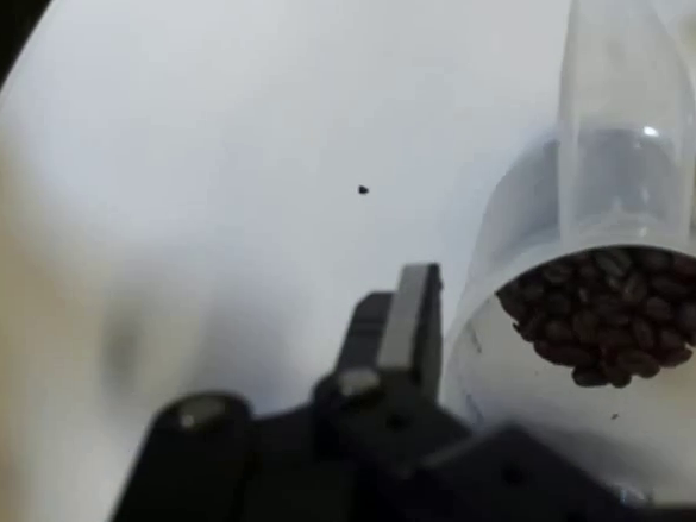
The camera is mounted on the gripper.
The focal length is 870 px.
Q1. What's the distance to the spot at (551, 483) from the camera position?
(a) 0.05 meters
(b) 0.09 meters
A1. b

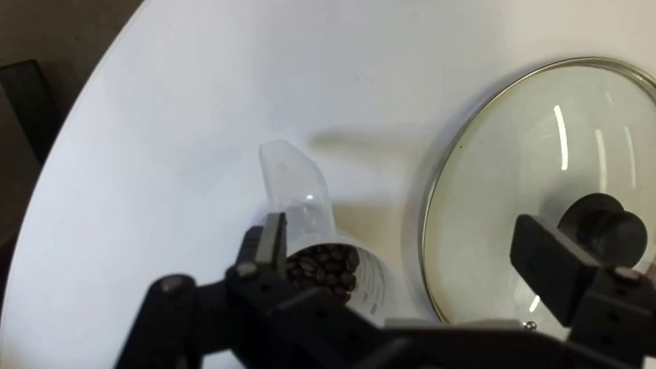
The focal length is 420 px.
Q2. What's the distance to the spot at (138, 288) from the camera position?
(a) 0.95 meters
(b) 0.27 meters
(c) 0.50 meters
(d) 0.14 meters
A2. b

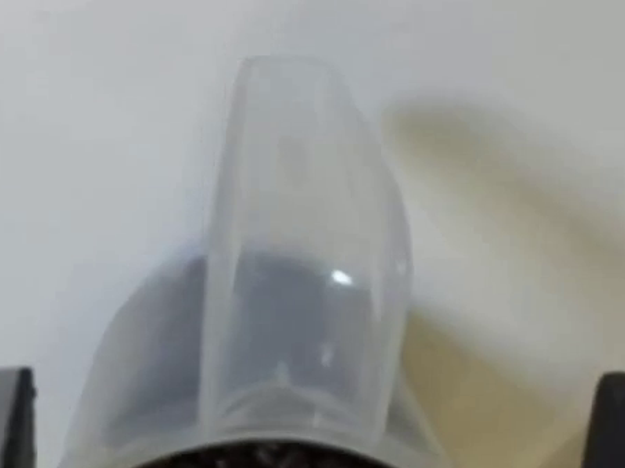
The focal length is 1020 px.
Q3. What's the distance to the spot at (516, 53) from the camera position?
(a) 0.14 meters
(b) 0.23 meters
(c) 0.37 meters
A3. b

